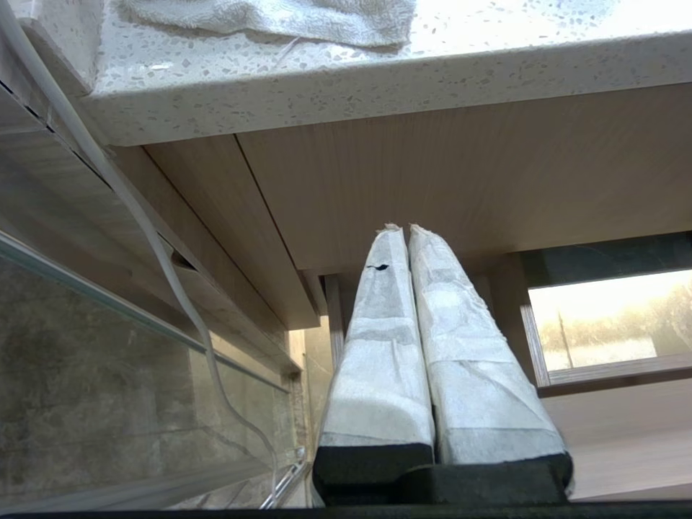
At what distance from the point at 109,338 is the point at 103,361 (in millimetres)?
16

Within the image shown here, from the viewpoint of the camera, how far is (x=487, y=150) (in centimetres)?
33.5

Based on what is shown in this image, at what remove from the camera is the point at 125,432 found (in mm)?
304

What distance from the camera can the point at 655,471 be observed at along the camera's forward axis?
66.0 centimetres

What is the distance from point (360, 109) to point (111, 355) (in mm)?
223

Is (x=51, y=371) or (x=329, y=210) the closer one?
(x=51, y=371)

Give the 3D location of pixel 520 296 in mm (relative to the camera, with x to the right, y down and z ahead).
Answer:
(240, 52, 635)

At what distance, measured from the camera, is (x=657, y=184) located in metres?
0.425

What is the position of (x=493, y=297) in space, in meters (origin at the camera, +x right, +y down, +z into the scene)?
(0.236, 0.062, 0.740)

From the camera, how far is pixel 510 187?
0.397 metres

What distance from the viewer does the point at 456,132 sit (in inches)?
12.17

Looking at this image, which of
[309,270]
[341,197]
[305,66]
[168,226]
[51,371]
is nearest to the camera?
[305,66]

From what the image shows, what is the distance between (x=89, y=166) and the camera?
0.232 m

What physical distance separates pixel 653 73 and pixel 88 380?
1.194 ft

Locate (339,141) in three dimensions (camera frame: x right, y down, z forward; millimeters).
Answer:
(-5, -77, 306)

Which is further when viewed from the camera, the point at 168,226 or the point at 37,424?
the point at 168,226

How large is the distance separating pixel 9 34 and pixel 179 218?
17.9 cm

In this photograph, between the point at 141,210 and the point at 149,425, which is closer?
the point at 141,210

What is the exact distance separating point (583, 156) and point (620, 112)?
5.6 cm

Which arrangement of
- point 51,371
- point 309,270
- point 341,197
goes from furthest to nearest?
point 309,270
point 341,197
point 51,371

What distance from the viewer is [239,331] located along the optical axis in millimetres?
567

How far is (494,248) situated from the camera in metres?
0.549

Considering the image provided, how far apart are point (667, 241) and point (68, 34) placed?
0.908 m
